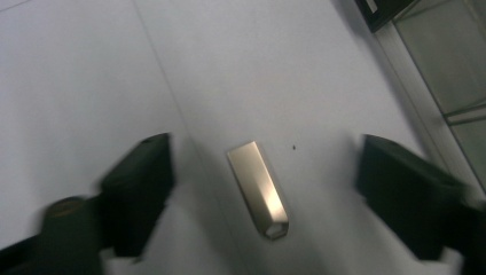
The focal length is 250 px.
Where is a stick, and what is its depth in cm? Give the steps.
Pixel: (259, 188)
Opposite edges: (240, 147), (278, 237)
Size in the image = √((278 − 240)² + (237 − 147)²) = 98 px
Physical size ≈ 3.9 cm
Distance = focal length × physical size / size in the image = 250 × 3.9 / 98 = 9.9 cm
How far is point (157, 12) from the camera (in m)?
0.11
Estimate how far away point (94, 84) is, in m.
0.11
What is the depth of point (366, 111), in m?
0.10
